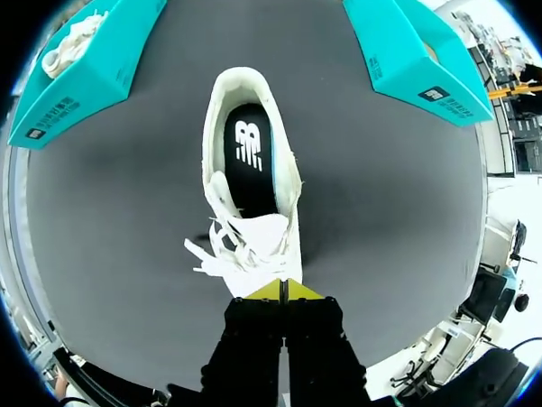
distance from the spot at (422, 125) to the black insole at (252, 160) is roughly 37 cm
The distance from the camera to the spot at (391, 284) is 29 cm.
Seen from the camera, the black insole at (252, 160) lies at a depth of 21 cm.
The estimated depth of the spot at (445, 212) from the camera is 31 cm.
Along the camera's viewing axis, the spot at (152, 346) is 24 cm out.
